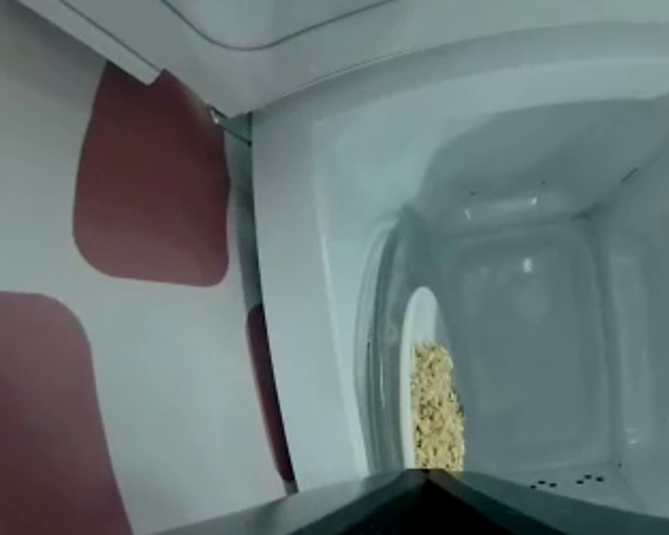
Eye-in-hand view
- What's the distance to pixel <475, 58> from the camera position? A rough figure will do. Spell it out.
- Nine centimetres.
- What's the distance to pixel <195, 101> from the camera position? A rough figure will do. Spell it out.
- Thirteen centimetres.
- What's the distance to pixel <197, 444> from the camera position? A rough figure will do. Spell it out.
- Ten centimetres.
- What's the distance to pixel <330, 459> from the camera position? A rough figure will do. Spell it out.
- Eleven centimetres.
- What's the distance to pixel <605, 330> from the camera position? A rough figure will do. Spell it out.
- Twenty-four centimetres.
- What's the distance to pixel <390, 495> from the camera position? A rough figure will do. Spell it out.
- Eight centimetres.
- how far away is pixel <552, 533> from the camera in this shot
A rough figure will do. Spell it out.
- Four centimetres.
